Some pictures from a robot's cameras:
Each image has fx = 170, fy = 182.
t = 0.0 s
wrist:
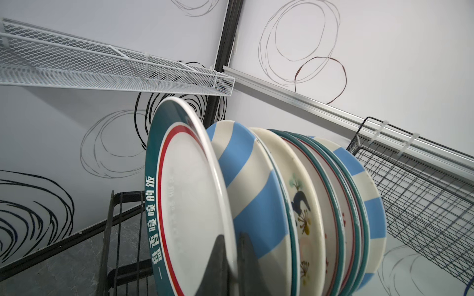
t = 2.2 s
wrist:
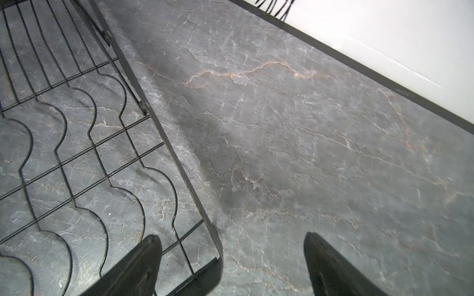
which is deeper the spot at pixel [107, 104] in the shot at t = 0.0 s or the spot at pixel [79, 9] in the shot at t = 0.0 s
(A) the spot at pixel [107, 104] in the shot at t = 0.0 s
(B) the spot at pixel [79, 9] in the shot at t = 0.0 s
A

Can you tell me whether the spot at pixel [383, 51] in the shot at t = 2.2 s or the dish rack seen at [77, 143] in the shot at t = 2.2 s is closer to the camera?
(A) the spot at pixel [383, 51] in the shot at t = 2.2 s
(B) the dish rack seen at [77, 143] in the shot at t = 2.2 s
B

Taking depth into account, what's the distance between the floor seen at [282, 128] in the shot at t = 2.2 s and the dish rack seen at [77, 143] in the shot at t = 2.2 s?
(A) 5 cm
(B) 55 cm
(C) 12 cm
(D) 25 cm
D

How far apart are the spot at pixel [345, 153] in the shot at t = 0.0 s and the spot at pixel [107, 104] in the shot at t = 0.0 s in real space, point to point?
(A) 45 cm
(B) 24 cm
A

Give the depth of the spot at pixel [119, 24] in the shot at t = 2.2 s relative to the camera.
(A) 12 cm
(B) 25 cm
B

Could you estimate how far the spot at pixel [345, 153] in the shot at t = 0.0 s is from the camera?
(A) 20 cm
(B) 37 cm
A

